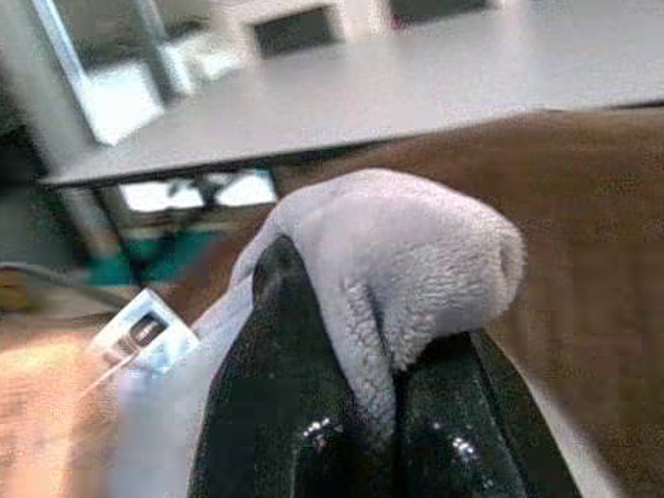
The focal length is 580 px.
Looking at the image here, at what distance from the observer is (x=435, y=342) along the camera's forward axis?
68mm

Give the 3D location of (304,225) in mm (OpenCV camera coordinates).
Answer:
(-4, -3, 82)

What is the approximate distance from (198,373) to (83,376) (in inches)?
0.83

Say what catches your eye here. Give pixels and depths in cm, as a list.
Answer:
- pillow [400, 248]: 6.8 cm

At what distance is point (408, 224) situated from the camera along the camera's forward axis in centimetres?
6.9

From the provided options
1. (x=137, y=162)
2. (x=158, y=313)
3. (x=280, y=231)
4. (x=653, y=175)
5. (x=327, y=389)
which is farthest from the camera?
(x=137, y=162)

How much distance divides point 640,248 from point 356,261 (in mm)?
502

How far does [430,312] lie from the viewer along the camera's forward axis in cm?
6.5

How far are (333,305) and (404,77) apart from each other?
87.4cm

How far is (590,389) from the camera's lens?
0.534 metres

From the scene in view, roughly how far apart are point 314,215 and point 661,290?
0.499 metres

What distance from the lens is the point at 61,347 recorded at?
4.14 inches

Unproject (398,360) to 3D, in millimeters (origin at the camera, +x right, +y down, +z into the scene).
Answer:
(7, 12, 66)

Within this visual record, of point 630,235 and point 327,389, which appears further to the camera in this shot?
point 630,235

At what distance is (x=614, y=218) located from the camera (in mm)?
510

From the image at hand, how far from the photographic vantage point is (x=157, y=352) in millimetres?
111

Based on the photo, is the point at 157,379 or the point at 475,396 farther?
the point at 157,379

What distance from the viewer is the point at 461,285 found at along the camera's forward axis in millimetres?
64
